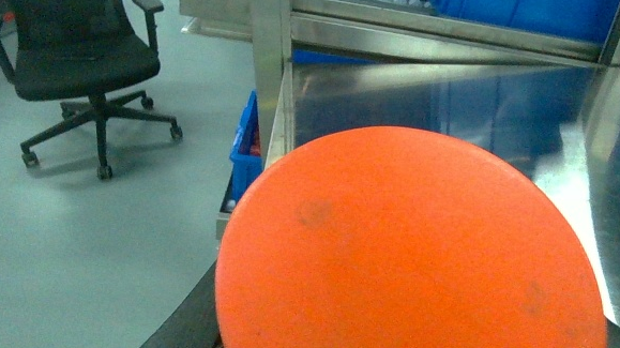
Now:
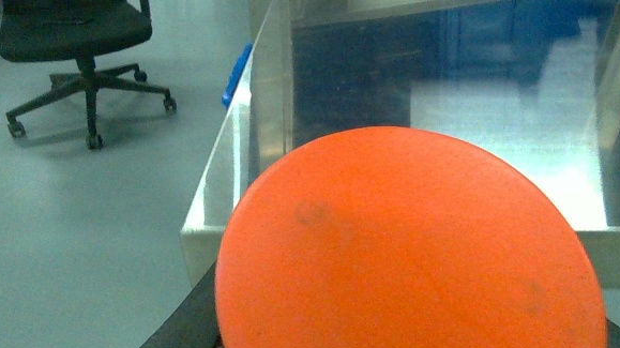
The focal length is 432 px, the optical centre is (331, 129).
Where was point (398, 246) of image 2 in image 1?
moved
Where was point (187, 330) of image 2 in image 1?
on the gripper
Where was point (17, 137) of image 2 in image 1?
[31, 167]
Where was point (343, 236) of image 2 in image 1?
moved
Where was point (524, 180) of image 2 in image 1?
on the gripper
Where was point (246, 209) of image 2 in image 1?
on the gripper
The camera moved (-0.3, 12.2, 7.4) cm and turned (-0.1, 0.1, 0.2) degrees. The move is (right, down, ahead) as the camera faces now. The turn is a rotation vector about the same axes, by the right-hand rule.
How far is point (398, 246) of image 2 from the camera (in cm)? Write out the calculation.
In image 1: it moved, so can't triangulate
Depth by eye ≈ 6.3 cm
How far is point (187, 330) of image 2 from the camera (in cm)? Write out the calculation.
In image 1: it moves with the camera, so can't triangulate
Depth by eye ≈ 6.7 cm
